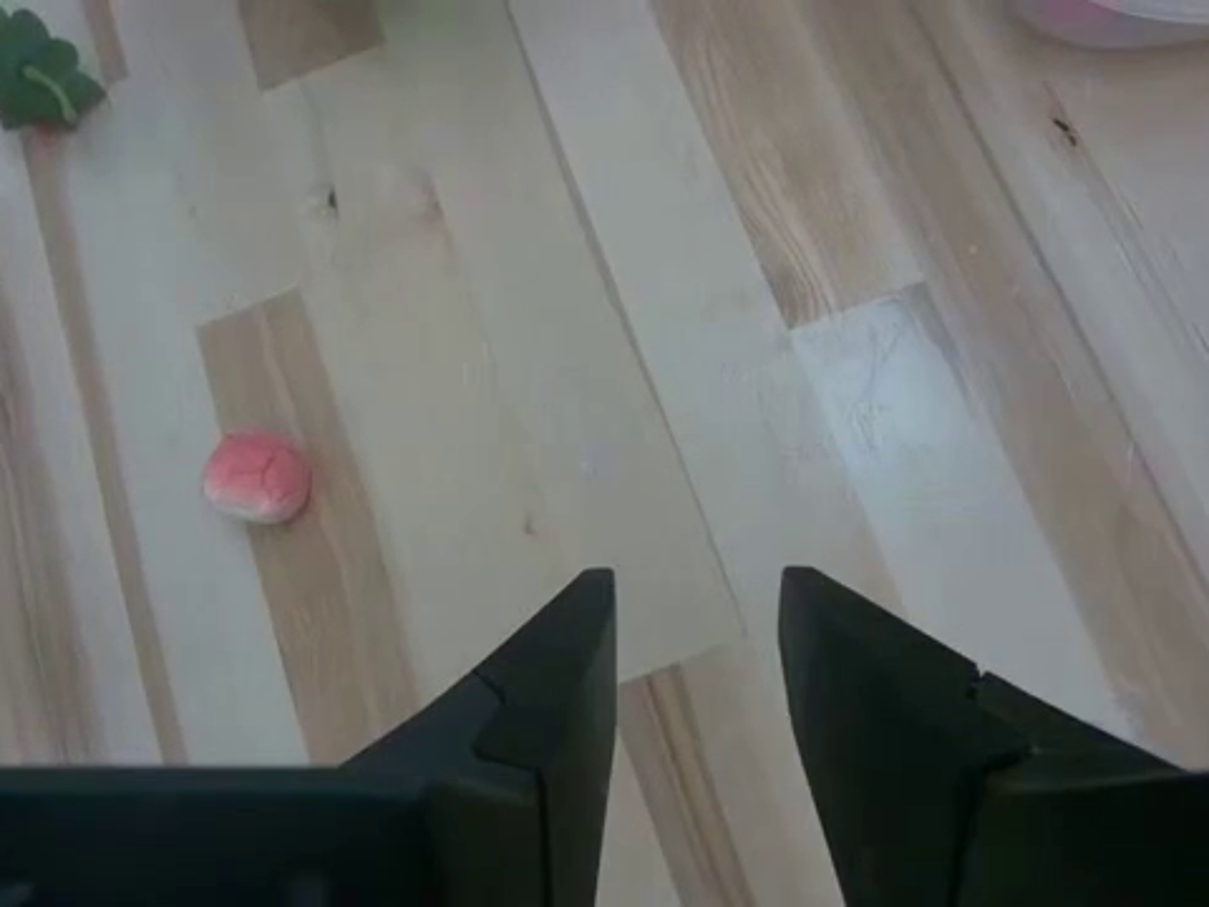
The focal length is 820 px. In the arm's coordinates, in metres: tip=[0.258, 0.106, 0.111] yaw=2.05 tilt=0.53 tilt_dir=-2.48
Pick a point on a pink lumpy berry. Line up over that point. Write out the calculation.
Pink lumpy berry: at (258, 474)
Spot straight below the gripper: (707, 596)
Error right in the picture: about -0.127 m
Error up in the picture: about 0.035 m
Picture right, in the arm's axes = (cos(yaw), sin(yaw)) = (cos(2.05), sin(2.05)) = (-0.461, 0.887)
Picture up, in the arm's axes = (-sin(yaw), cos(yaw)) = (-0.887, -0.461)
Move = error right * picture right + error up * picture up = -0.127 * (-0.461, 0.887) + 0.035 * (-0.887, -0.461) = (0.028, -0.129) m
Goal = tip + move = (0.258, 0.106) + (0.028, -0.129) = (0.286, -0.023) m
Distance to move = sqrt(0.028^2 + (-0.129)^2) = 0.132 m
Lined up before moving (within 0.02 m)? 0.132 >= 0.02, so no
